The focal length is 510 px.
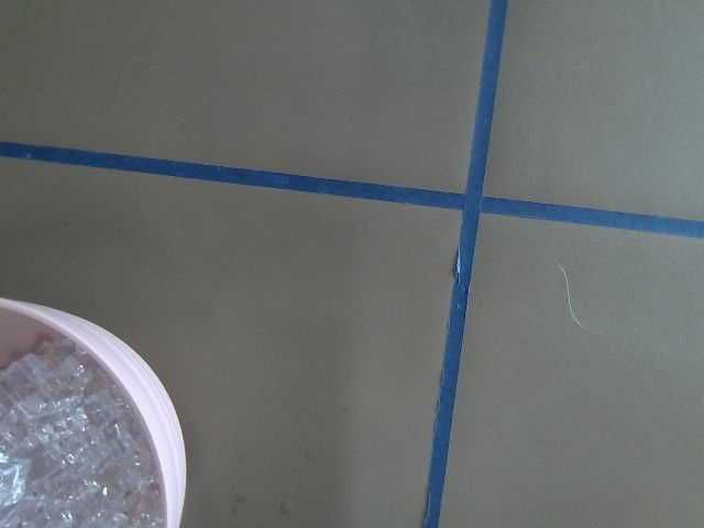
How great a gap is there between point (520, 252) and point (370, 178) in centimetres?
10.5

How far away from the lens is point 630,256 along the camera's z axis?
31.3 cm

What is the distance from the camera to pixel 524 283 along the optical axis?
31.7 cm

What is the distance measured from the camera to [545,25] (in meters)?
0.314

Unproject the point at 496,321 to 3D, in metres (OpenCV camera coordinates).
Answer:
(0.090, 0.037, 0.318)

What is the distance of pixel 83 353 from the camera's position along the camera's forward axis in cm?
30.1

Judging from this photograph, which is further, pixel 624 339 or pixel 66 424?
pixel 624 339

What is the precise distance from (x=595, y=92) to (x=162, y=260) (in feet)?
0.959

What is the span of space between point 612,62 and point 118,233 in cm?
33.0

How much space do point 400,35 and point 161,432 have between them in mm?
266

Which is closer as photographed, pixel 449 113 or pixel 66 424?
pixel 66 424

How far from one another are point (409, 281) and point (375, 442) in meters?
0.105

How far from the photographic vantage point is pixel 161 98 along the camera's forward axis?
1.077ft

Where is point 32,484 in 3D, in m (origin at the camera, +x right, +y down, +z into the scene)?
(-0.174, 0.120, 0.274)

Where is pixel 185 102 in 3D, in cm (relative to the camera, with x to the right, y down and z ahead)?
(-10.8, -10.3, 32.7)

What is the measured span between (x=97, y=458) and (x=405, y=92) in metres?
0.281

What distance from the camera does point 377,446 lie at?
0.323 m

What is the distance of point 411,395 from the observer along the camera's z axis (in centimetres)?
32.2

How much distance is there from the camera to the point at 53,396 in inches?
11.33

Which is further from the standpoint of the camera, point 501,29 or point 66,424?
point 501,29

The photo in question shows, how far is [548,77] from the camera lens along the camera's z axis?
31.5cm
